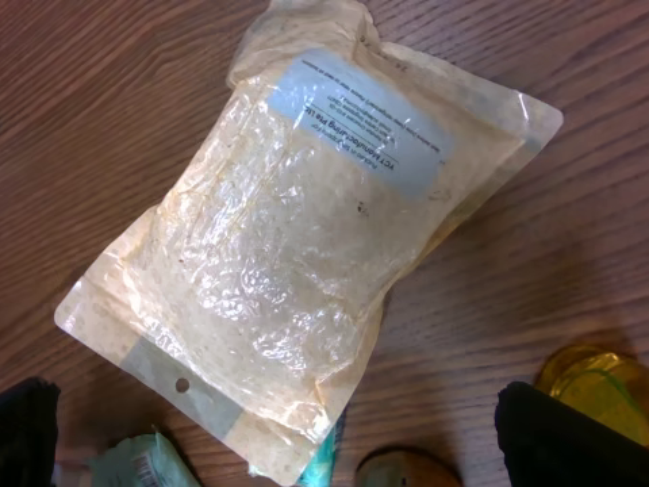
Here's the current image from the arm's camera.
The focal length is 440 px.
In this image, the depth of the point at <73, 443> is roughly 12.5 in.
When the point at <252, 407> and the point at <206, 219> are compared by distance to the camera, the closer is the point at <206, 219>.
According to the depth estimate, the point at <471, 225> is 8.9 in from the camera.
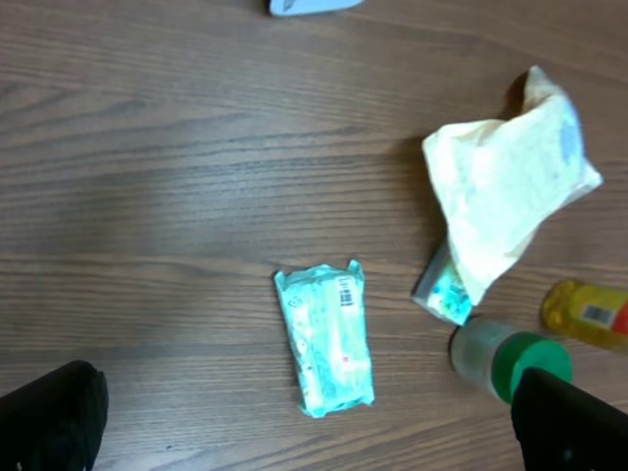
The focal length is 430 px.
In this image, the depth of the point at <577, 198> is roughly 18.4 in.
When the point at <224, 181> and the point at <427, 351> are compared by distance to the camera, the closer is the point at <224, 181>.
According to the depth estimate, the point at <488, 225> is 15.0 in from the camera.
